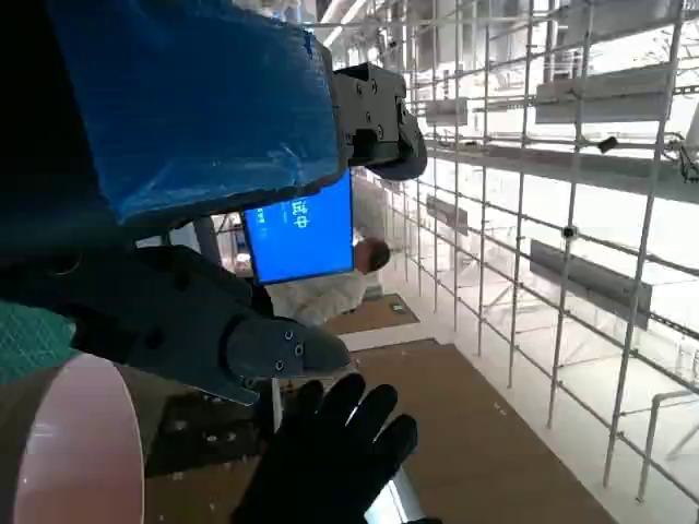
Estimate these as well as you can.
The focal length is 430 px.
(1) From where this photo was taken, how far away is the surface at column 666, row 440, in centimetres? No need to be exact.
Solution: approximately 221 centimetres
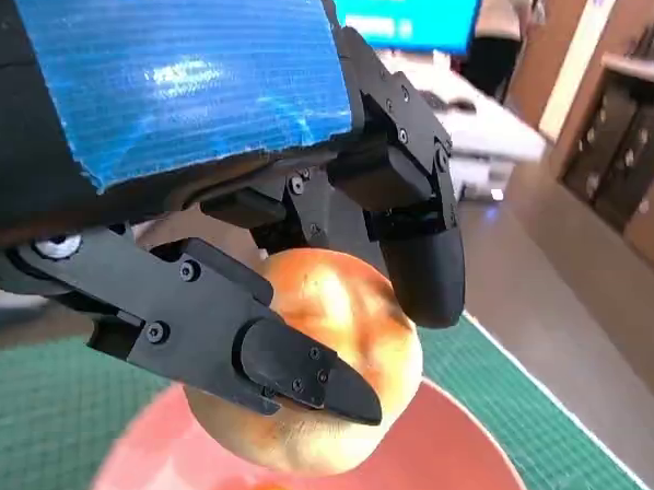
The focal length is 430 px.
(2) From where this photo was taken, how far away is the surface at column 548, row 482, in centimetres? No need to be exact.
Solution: approximately 31 centimetres
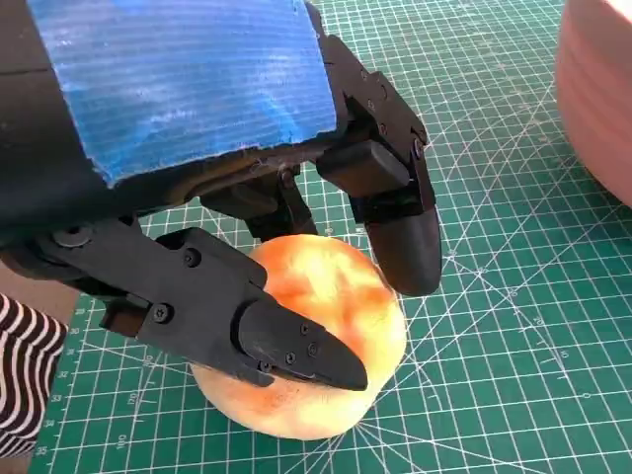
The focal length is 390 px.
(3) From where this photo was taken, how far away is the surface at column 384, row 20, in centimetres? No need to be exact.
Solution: approximately 31 centimetres
